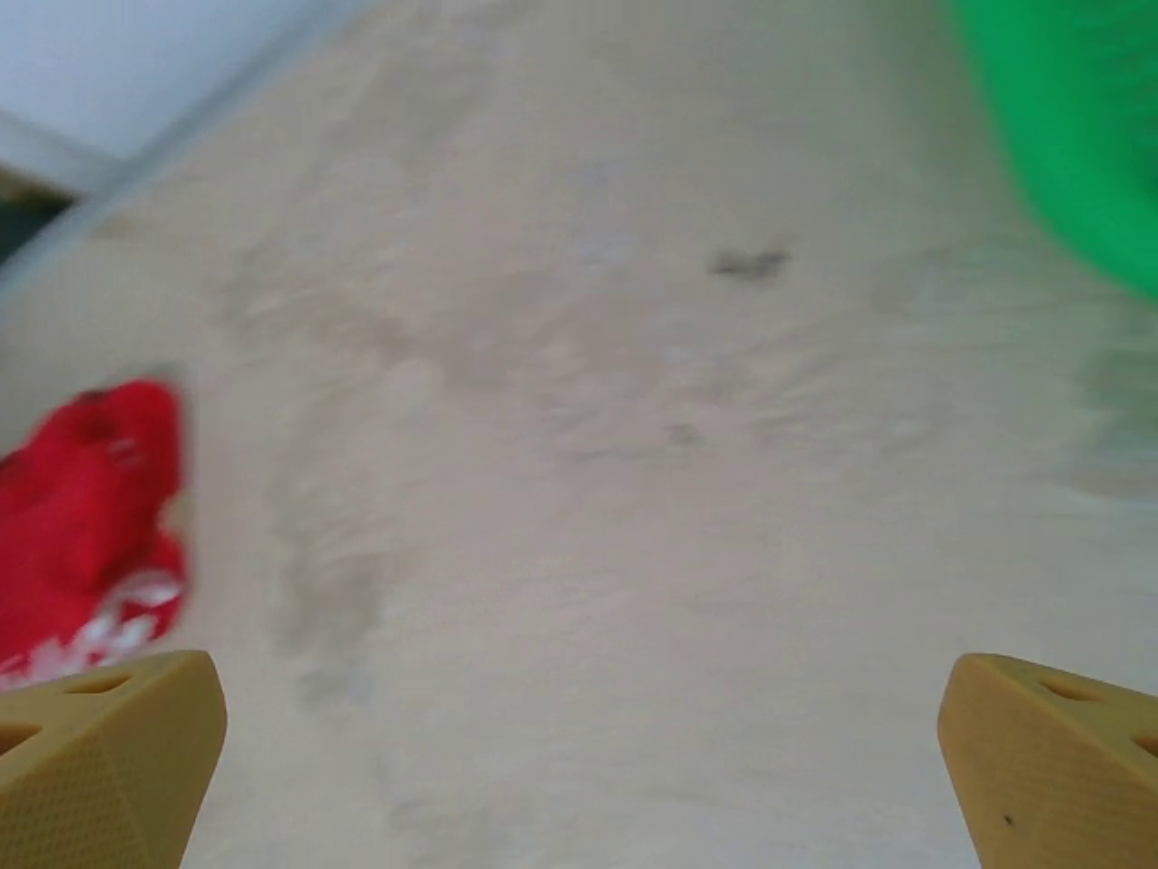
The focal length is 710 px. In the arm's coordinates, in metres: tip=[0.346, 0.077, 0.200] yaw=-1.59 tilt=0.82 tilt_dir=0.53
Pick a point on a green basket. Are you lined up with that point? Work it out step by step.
Green basket: pixel (1086, 145)
Going straight down, the gripper lands at: (841, 617)
Offset right in the picture ≈ 0.075 m
Offset up in the picture ≈ 0.103 m
Picture right, in the arm's axes = (cos(yaw), sin(yaw)) = (cos(-1.59), sin(-1.59)) = (-0.019, -1.000)
Picture up, in the arm's axes = (-sin(yaw), cos(yaw)) = (1.000, -0.019)
Move = offset right × picture right + offset up × picture up = 0.075 × (-0.019, -1.000) + 0.103 × (1.000, -0.019) = (0.102, -0.077) m
Target = tip + move = (0.346, 0.077) + (0.102, -0.077) = (0.448, 0.000) m
Length of the move = √(0.102² + (-0.077)²) = 0.128 m
Lined up (within 0.02 m)? 0.128 ≥ 0.02, so no
